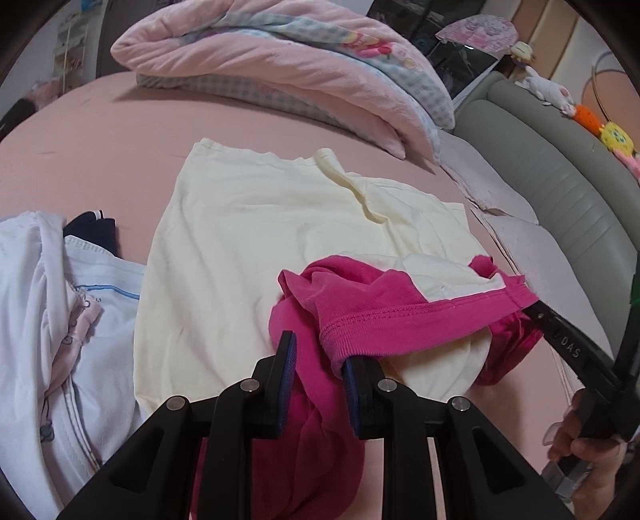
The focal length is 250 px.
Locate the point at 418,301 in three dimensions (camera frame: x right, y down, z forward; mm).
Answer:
(53, 15, 120)

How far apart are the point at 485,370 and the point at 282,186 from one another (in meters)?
0.334

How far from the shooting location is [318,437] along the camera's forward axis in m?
0.108

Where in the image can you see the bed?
[99, 140]

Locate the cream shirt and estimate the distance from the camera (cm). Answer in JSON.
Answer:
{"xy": [257, 240], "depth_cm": 23.9}

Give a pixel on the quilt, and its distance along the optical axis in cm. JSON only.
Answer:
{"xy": [304, 68], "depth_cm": 38.6}

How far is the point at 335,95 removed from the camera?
447 mm

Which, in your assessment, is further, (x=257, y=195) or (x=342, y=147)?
(x=342, y=147)

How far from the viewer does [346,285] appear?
5.04 inches

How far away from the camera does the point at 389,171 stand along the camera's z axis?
484 mm

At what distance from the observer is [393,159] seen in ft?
1.781

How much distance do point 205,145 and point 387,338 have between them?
14.06 inches

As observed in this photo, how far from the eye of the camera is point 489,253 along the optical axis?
443mm

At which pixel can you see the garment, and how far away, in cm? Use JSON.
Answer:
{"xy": [372, 305], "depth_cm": 11.7}

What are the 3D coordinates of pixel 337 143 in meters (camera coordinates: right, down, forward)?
(0.046, -0.284, 0.487)

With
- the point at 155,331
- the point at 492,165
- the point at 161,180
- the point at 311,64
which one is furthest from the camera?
the point at 492,165

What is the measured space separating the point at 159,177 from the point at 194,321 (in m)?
0.216

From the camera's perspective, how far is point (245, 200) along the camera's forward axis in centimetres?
26.8

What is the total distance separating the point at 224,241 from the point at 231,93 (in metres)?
0.536

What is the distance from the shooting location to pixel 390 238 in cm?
30.6

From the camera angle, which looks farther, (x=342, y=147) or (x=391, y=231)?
(x=342, y=147)
